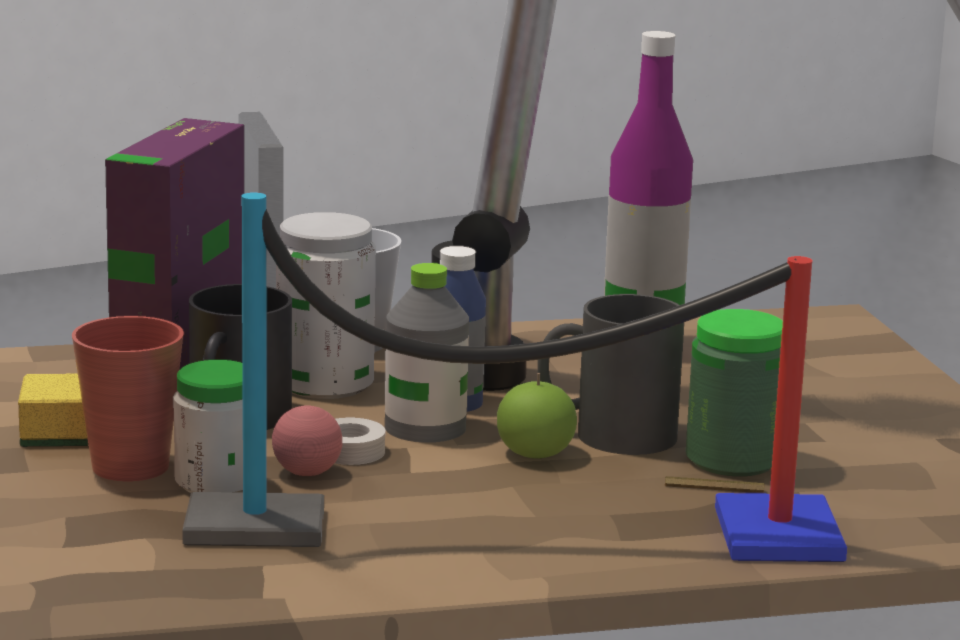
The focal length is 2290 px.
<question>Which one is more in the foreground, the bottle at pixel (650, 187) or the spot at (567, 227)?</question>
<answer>Pretty sure it's the bottle at pixel (650, 187).</answer>
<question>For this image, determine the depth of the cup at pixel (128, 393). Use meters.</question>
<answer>The camera is 1.80 meters from the cup at pixel (128, 393).</answer>
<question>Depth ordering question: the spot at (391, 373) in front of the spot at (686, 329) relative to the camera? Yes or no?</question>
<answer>Yes.</answer>
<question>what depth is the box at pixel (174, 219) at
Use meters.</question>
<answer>That's 1.95 meters.</answer>
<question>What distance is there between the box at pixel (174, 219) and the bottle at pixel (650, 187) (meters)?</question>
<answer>Best guess: 0.44 meters.</answer>
